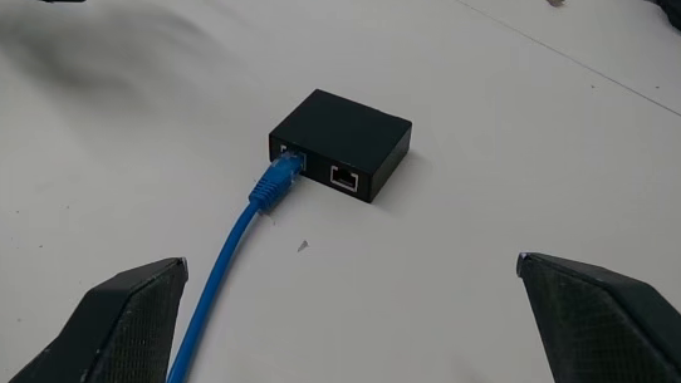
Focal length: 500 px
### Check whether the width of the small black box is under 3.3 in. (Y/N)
Y

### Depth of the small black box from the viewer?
about 8.5 in

